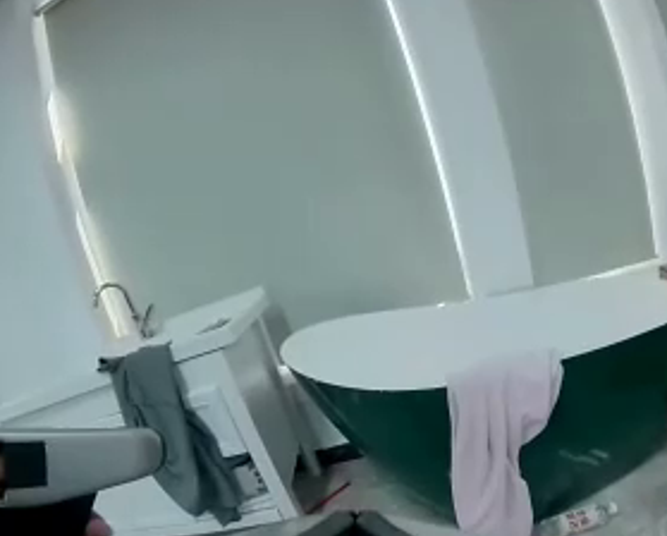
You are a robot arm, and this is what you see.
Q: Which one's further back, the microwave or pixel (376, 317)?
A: Not in view
